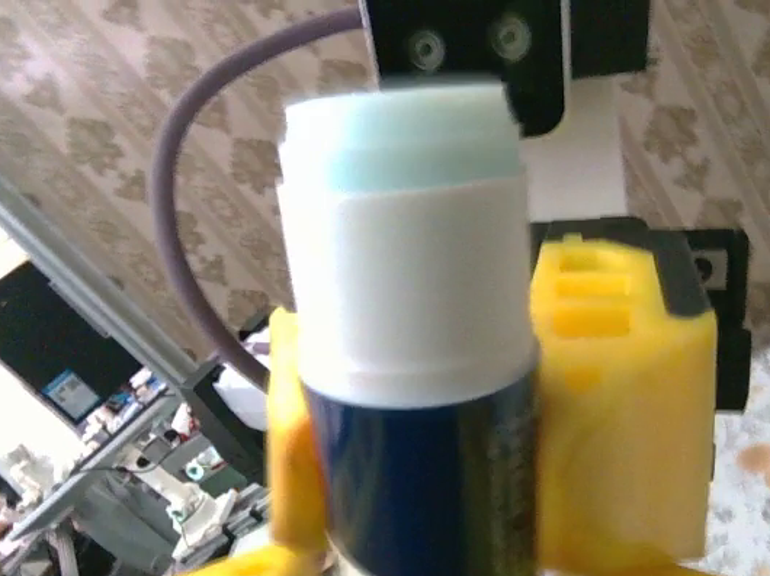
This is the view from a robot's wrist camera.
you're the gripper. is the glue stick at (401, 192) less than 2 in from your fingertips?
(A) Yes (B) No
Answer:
(B) No
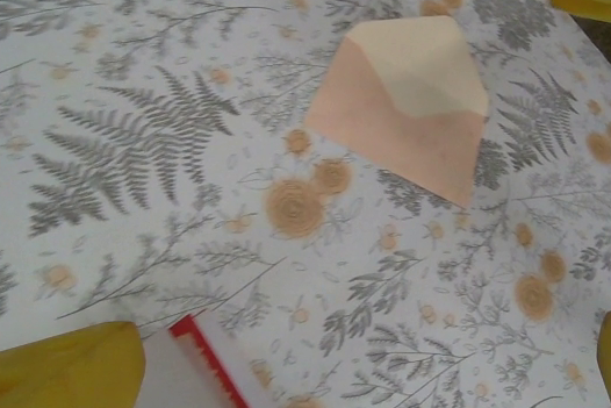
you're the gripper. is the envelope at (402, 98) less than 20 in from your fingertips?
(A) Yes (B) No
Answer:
(A) Yes
